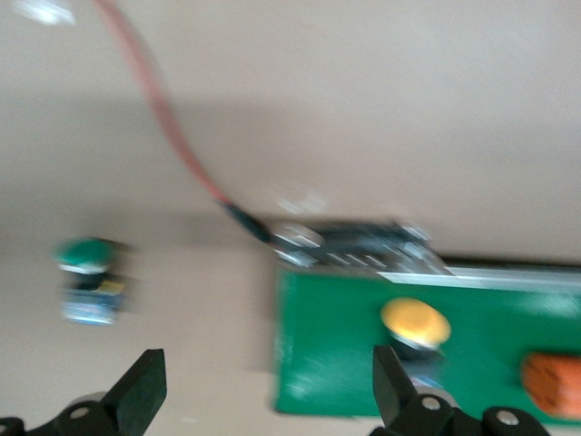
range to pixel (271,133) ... 0.297 m
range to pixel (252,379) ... 0.399 m
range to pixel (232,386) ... 0.403 m
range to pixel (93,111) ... 0.289 m
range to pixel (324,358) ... 0.299 m
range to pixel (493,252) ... 0.339 m
